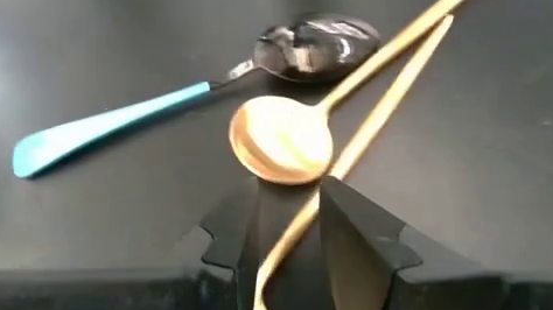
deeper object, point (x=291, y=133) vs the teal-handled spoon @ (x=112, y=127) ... teal-handled spoon @ (x=112, y=127)
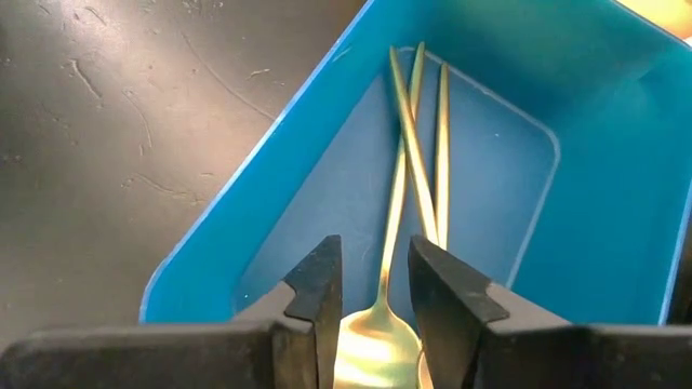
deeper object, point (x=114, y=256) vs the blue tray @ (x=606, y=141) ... blue tray @ (x=606, y=141)
